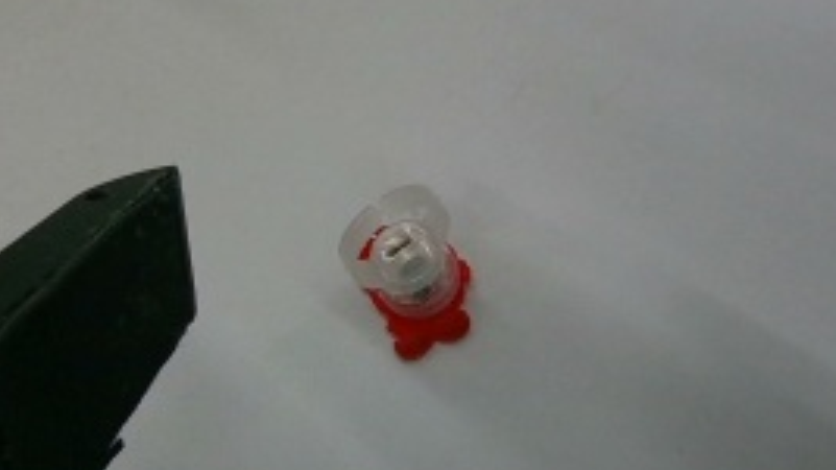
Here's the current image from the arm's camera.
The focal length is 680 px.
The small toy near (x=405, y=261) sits 126 mm from the camera.
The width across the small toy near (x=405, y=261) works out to 18 mm.
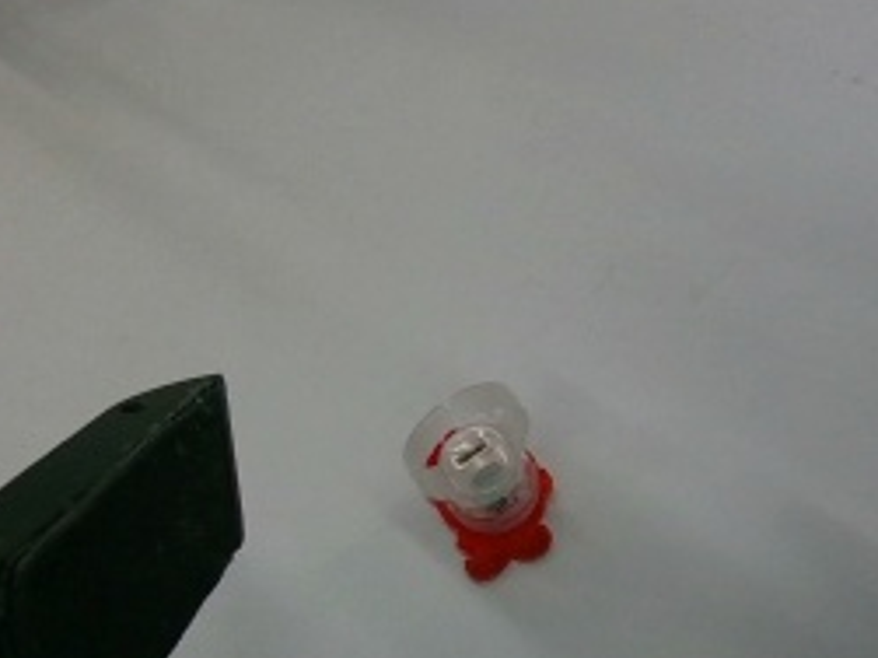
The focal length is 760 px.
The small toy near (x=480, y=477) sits 122 mm from the camera.
